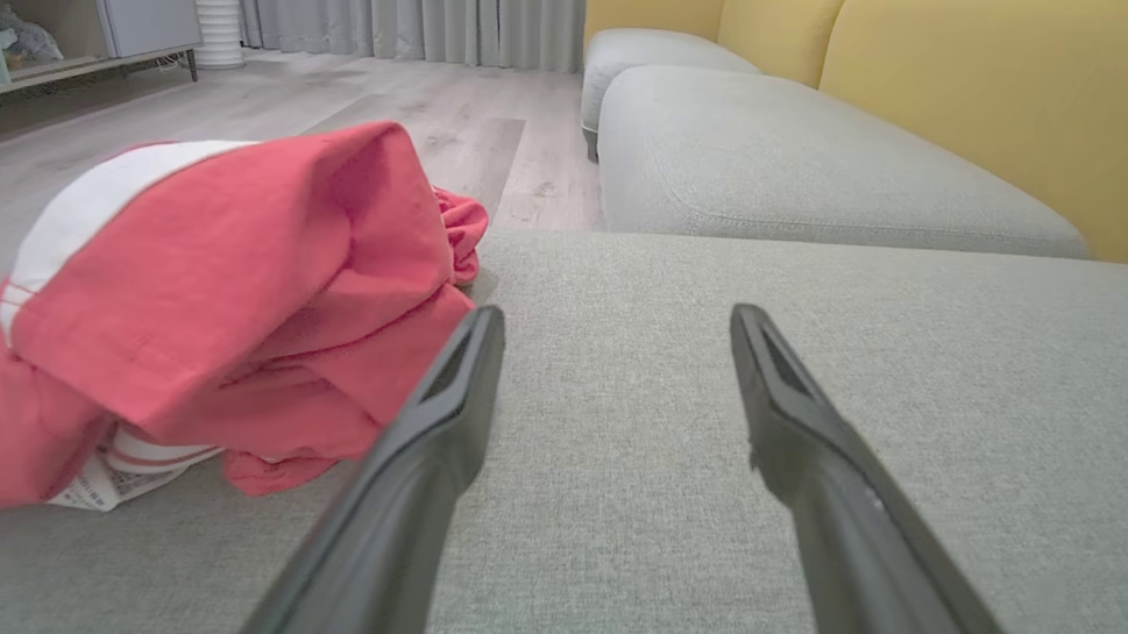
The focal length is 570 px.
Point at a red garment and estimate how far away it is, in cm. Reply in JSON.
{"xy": [229, 305], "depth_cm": 15.3}
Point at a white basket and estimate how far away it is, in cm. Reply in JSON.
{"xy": [220, 55], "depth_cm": 278.4}
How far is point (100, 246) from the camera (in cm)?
15.9
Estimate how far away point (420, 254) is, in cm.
20.9
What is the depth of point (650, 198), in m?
0.754
